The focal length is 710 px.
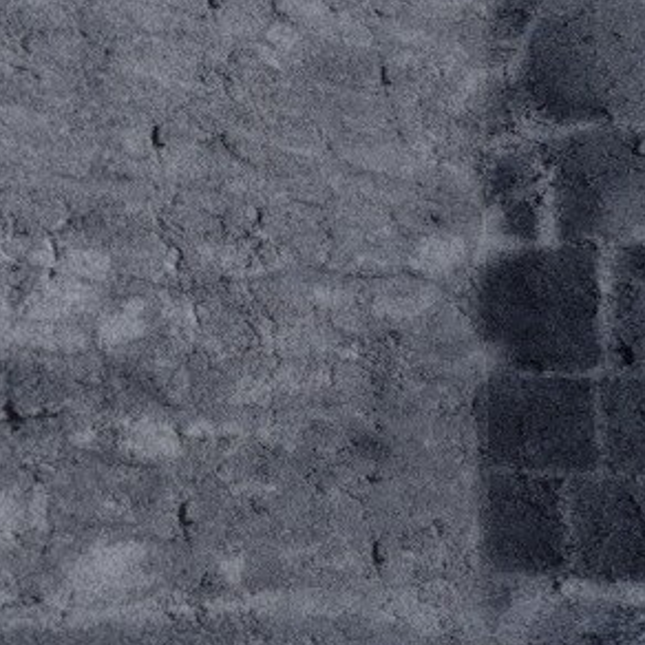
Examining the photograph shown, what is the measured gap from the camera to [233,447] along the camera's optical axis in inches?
82.4

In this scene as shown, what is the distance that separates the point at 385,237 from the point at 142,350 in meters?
0.94

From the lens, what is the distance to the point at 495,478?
8.24 ft

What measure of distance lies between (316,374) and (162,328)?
0.52 meters

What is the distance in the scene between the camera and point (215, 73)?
7.40 feet

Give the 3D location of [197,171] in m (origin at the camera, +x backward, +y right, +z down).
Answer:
(-2.18, -0.40, -0.47)

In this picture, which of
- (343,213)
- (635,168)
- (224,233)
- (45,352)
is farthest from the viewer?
(635,168)

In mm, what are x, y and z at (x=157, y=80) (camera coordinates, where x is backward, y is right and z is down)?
(-2157, -519, -743)

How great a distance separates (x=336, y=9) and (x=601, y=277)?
1.29m

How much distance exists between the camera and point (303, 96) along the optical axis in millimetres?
2399

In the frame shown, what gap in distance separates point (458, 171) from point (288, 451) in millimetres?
1211

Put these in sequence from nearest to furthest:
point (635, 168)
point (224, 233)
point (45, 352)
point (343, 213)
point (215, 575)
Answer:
1. point (45, 352)
2. point (215, 575)
3. point (224, 233)
4. point (343, 213)
5. point (635, 168)

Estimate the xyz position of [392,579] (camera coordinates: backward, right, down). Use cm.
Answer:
(-228, 21, 83)

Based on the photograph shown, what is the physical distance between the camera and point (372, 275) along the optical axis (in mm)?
2419

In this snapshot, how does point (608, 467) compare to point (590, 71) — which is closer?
point (608, 467)

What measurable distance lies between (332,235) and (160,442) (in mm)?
890

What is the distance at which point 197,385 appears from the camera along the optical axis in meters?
2.07

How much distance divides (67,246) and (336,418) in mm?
987

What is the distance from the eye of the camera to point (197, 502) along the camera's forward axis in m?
2.01

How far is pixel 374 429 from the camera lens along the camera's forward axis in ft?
7.65

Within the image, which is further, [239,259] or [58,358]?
[239,259]

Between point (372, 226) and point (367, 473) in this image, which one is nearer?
point (367, 473)

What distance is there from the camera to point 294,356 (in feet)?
7.34
